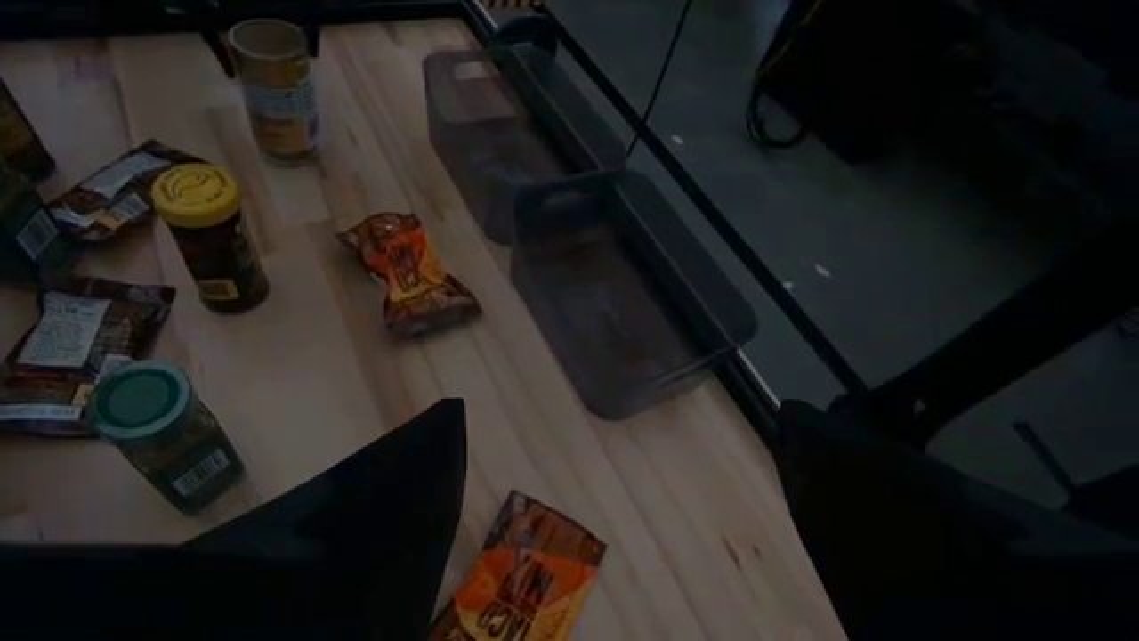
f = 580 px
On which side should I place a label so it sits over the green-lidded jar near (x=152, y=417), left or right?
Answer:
left
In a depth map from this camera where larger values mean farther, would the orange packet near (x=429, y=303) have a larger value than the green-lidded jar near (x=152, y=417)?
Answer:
yes
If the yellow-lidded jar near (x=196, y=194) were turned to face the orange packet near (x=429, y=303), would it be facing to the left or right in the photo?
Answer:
right
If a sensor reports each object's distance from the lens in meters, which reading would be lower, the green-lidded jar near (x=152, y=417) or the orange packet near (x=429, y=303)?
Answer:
the green-lidded jar
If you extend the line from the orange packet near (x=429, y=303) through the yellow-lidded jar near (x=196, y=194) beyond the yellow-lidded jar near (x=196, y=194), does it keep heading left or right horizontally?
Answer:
left
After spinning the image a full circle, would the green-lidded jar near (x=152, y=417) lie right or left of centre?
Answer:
left
